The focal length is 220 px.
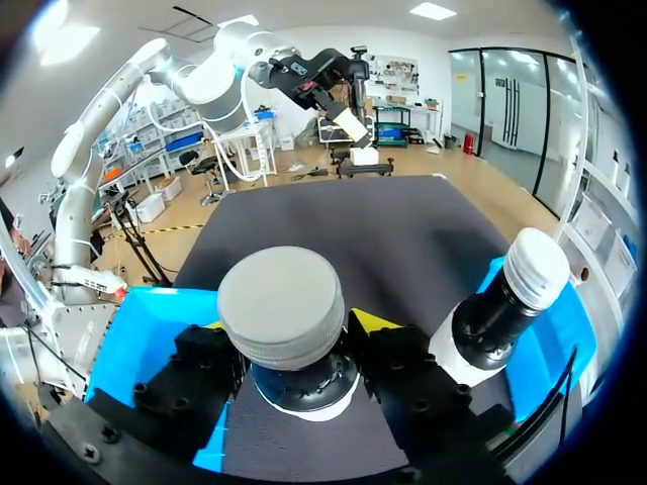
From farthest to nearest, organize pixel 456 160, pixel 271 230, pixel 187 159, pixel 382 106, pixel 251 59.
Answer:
pixel 382 106, pixel 456 160, pixel 187 159, pixel 271 230, pixel 251 59

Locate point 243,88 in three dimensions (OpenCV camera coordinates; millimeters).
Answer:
(-115, -250, 284)

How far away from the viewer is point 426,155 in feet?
9.668

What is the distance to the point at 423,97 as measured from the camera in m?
3.219

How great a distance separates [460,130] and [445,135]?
465mm

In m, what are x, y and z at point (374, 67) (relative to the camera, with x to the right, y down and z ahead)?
(1.181, -3.172, 2.939)

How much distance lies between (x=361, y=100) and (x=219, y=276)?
7.571 ft

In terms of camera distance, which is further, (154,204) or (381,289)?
(154,204)

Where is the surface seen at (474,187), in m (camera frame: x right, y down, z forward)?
(2.043, -0.615, 2.055)

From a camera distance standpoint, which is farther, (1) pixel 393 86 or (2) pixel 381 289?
(1) pixel 393 86

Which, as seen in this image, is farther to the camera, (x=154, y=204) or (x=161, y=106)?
(x=161, y=106)

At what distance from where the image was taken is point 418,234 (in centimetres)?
37.2

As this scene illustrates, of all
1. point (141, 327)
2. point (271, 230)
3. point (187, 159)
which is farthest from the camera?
point (187, 159)

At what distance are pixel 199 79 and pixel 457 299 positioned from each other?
0.556m

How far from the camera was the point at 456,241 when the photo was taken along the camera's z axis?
34.3 centimetres

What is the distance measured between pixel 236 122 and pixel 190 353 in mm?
446

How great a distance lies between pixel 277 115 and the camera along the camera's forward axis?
3.484 metres

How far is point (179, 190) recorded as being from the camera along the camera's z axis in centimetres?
265.4

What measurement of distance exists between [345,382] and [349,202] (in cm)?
42.8

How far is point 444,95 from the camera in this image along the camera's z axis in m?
3.099

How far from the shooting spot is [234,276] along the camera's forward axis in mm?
77

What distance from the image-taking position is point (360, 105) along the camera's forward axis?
6.429 feet

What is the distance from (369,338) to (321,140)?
11.607 ft
